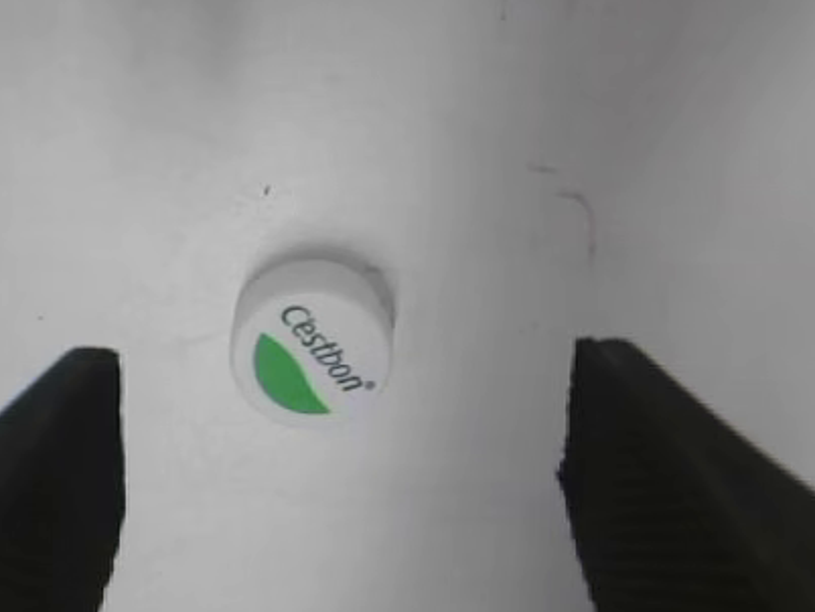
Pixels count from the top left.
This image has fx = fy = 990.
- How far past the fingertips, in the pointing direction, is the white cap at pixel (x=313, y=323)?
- 5.5 centimeters.
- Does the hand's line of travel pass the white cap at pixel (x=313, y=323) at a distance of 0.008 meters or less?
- no
